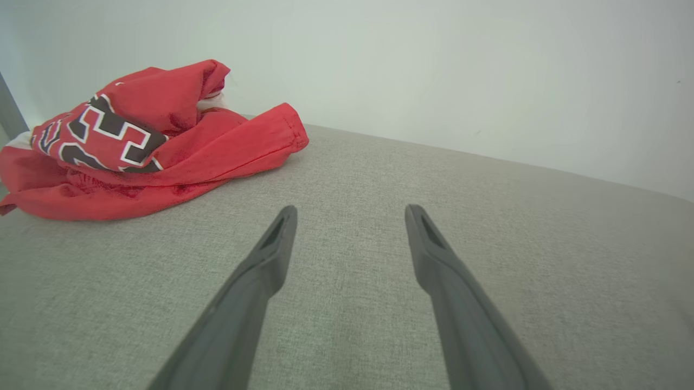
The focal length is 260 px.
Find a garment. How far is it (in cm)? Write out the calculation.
Pixel: (148, 145)
Edges: (118, 79), (165, 207)
Span in the image = sqrt((165 - 118)**2 + (207 - 79)**2) = 136 px
Physical span ~ 11.8 cm
Distance from the camera = focal length * physical span / span in the image = 260 * 11.8 / 136 = 22.6 cm
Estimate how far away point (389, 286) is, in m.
0.209
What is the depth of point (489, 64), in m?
0.557
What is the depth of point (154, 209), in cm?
23.7
